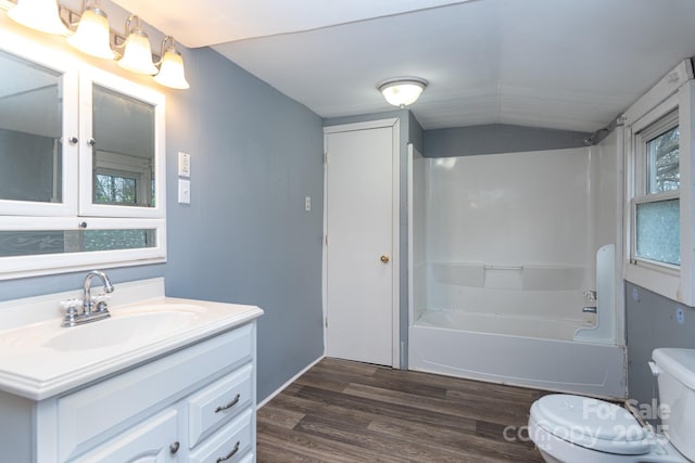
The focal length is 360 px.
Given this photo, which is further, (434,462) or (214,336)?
(434,462)

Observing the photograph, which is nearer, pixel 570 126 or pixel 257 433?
pixel 257 433

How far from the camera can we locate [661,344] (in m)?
1.91

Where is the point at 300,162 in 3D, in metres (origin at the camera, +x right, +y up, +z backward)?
(-0.37, 0.54, -2.81)

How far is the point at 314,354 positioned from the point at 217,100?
2.11m

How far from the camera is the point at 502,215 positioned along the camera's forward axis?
342 centimetres

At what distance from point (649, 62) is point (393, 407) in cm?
235

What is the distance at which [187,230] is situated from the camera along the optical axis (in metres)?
1.80

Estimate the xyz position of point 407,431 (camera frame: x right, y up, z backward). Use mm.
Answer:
(348, -1154, -2090)

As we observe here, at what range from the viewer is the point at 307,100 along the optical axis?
8.96ft

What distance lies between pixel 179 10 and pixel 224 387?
1478 millimetres

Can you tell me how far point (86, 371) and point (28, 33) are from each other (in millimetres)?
1132

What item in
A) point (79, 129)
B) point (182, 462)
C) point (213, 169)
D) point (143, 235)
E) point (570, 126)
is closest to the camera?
point (182, 462)

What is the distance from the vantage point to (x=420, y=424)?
216cm

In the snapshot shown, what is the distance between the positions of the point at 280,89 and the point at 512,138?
85.6 inches

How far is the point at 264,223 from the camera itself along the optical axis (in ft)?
7.84

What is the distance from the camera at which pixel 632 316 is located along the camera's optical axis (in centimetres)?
229

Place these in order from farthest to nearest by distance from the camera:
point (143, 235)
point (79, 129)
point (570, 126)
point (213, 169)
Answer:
1. point (570, 126)
2. point (213, 169)
3. point (143, 235)
4. point (79, 129)

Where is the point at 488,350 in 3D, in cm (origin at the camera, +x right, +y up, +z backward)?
(107, -91, -275)

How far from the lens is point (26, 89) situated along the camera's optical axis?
1.19 metres

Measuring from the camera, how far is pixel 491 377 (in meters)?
2.74

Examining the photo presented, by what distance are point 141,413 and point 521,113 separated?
10.1ft

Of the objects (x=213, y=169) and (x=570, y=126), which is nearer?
(x=213, y=169)
